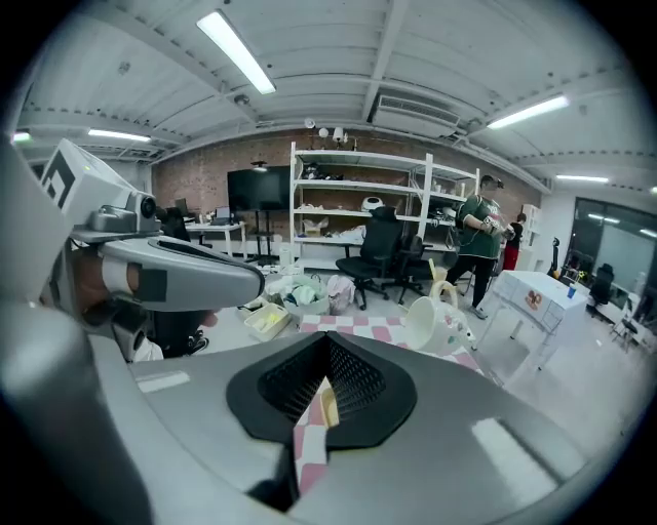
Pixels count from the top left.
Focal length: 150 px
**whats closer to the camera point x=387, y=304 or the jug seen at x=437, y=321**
jug seen at x=437, y=321

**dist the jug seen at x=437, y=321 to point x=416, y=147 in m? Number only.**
3.06

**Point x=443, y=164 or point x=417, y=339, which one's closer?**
point x=417, y=339

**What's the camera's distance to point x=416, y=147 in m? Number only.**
2.10

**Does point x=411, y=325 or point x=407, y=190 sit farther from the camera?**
point x=407, y=190

